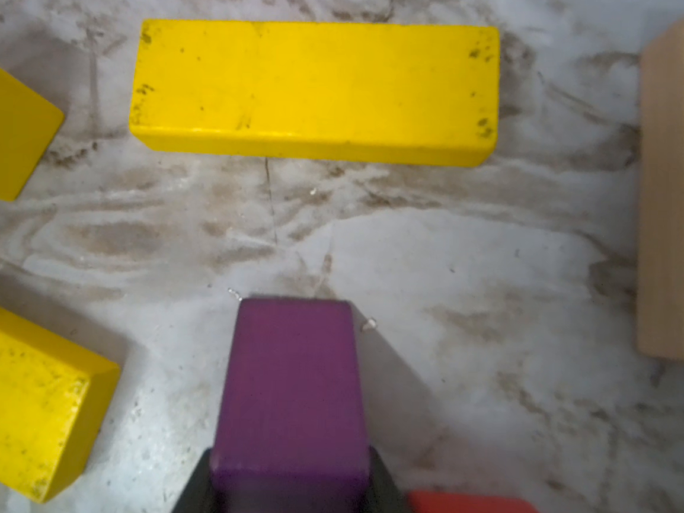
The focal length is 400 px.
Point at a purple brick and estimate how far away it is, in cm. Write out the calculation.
Pixel: (291, 439)
Edges: (217, 425), (364, 429)
Apparent size = sqrt((364 - 217)^2 + (429 - 425)^2) = 147 px
Actual size: about 2.9 cm
Depth = focal length * actual size / apparent size = 400 * 2.9 / 147 = 7.9 cm
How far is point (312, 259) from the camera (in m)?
0.108
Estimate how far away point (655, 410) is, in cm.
9.6
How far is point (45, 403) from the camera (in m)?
0.094
